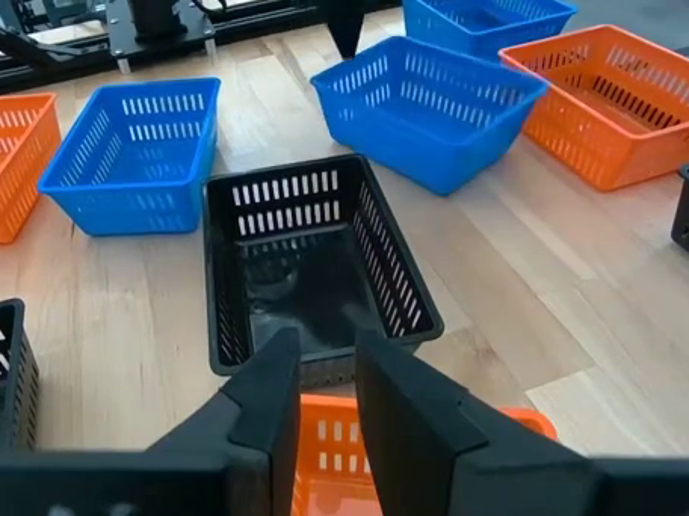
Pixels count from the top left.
If the gripper were to line up with the blue basket seen at (130, 168), would it shift left or right?
Left
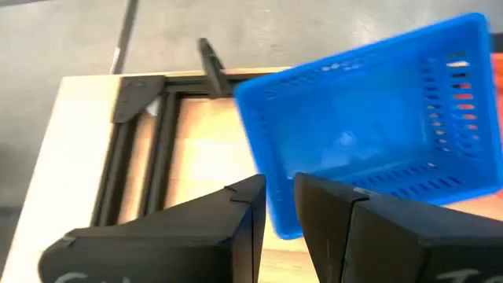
If the gripper were to line up with the blue basket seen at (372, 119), would it shift left or right?
Right
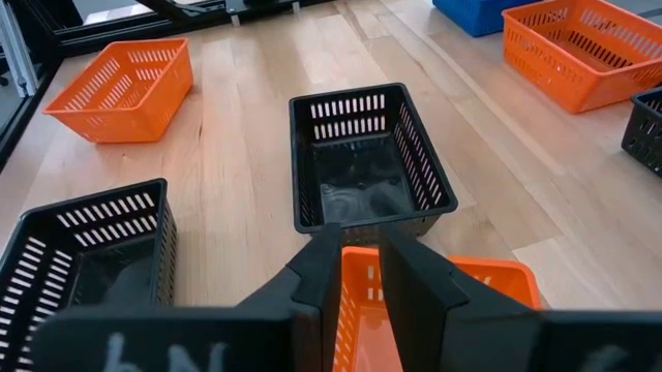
If the gripper were to line up with the orange basket seen at (116, 118), would it shift left or right?
Left
